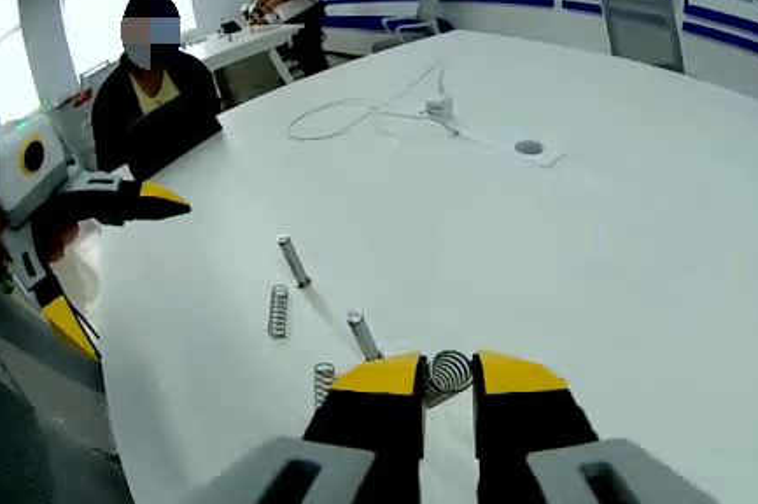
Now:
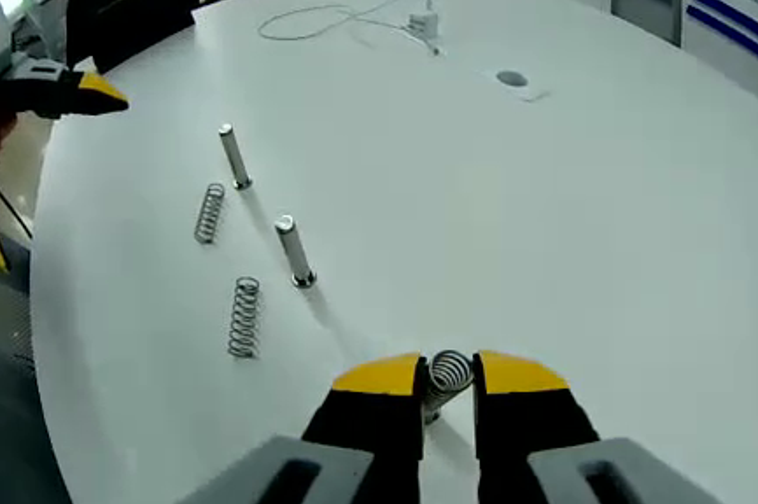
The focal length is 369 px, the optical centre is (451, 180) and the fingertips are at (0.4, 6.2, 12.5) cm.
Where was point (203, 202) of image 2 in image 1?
[271, 302]
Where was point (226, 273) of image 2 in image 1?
[303, 362]
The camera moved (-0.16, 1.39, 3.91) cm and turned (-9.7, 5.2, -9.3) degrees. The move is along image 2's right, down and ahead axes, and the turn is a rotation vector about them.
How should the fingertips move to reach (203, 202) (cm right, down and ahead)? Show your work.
Match in image 1: (271, 302)
Lens distortion: too large to triangulate
Estimated depth: about 24.9 cm
Right of the camera: about -19.9 cm
Down from the camera: about 1.7 cm
From the fingertips = (right, down, depth) - fingertips = (-19.9, 1.7, 24.9) - (0.4, 6.2, 12.5) = (-20.3, -4.5, 12.4) cm
Between the fingers? no
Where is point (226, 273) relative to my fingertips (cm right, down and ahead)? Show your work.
Match in image 1: (303, 362)
Lens distortion: too large to triangulate
Estimated depth: about 21.6 cm
Right of the camera: about -15.6 cm
Down from the camera: about 6.5 cm
From the fingertips = (right, down, depth) - fingertips = (-15.6, 6.5, 21.6) - (0.4, 6.2, 12.5) = (-16.0, 0.3, 9.1) cm
Between the fingers? no
